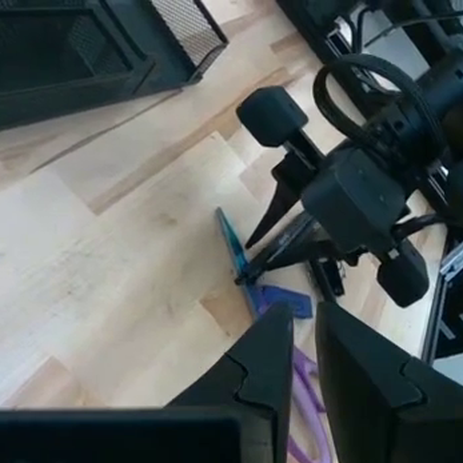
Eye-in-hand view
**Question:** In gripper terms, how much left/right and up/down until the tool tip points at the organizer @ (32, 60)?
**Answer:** Left: 16.6 cm, then up: 7.3 cm.

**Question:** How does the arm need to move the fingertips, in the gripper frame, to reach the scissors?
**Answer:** Right: 2.2 cm, then down: 16.8 cm, then forward: 16.1 cm.

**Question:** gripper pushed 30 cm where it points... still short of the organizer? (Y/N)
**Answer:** N.

